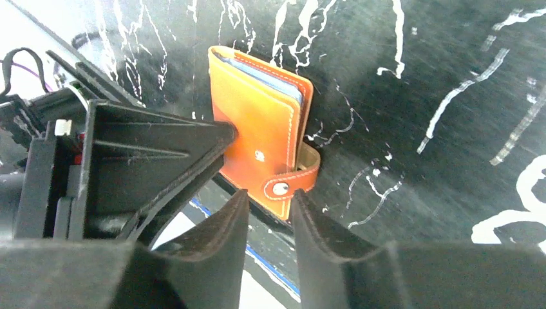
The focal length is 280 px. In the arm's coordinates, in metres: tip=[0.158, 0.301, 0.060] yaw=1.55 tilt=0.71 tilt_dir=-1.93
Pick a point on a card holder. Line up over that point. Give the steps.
Card holder: at (262, 96)
Spot straight below the gripper: (312, 154)
Gap right in the picture ≈ -0.026 m
Gap up in the picture ≈ 0.038 m
Picture right, in the arm's axes = (cos(yaw), sin(yaw)) = (cos(1.55), sin(1.55)) = (0.021, 1.000)
Picture up, in the arm's axes = (-sin(yaw), cos(yaw)) = (-1.000, 0.021)
Move = gap right * picture right + gap up * picture up = -0.026 * (0.021, 1.000) + 0.038 * (-1.000, 0.021) = (-0.039, -0.025) m
New position = tip + move = (0.158, 0.301) + (-0.039, -0.025) = (0.119, 0.276) m
Length of the move = sqrt((-0.039)^2 + (-0.025)^2) = 0.046 m
Already lined up (within 0.02 m)? 0.046 >= 0.02, so no
